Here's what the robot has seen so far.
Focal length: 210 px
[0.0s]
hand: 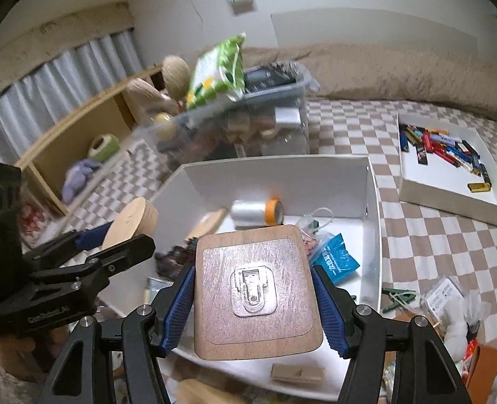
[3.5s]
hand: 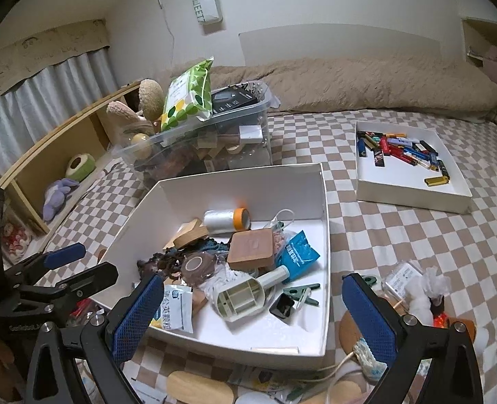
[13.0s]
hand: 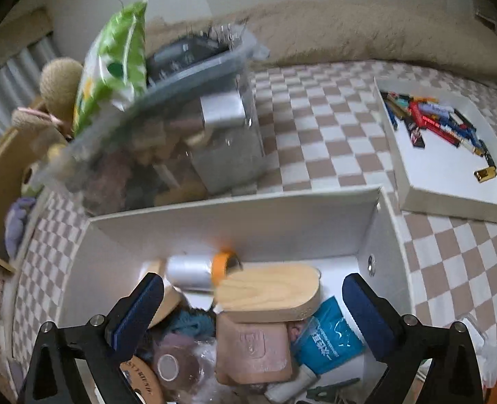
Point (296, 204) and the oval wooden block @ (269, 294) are 8 centimeters apart.
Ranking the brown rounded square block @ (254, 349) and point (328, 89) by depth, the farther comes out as point (328, 89).
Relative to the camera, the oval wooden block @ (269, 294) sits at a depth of 16 centimeters.
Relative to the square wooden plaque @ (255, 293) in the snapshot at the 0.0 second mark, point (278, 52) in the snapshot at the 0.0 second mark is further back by 70 centimeters.
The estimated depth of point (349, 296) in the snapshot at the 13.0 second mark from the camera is 9 centimeters.
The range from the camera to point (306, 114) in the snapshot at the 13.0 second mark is 38 centimeters.
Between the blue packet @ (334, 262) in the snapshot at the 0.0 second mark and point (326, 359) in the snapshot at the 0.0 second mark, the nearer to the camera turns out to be point (326, 359) in the snapshot at the 0.0 second mark.
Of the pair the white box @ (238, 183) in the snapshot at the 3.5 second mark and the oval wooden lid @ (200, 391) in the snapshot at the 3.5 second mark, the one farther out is the white box.
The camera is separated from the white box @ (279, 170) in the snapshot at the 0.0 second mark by 30 centimeters.
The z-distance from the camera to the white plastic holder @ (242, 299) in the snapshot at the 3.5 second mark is 25 centimeters.
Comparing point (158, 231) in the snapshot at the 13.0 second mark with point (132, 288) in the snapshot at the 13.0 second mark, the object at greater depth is point (132, 288) in the snapshot at the 13.0 second mark.
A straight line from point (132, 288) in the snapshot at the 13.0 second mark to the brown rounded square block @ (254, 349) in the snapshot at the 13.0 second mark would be 21 centimeters long.
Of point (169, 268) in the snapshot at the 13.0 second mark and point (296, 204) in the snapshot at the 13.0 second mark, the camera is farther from point (169, 268) in the snapshot at the 13.0 second mark.
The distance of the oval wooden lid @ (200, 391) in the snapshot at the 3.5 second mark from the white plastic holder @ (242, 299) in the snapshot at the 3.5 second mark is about 14 centimeters.
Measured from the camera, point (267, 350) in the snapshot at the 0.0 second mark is 8 centimeters away.
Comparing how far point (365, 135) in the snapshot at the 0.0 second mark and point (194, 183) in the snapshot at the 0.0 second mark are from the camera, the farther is point (365, 135) in the snapshot at the 0.0 second mark.
